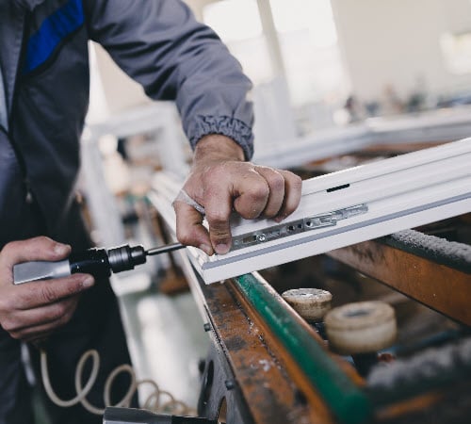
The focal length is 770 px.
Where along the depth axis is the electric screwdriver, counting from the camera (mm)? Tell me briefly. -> 996 millimeters.
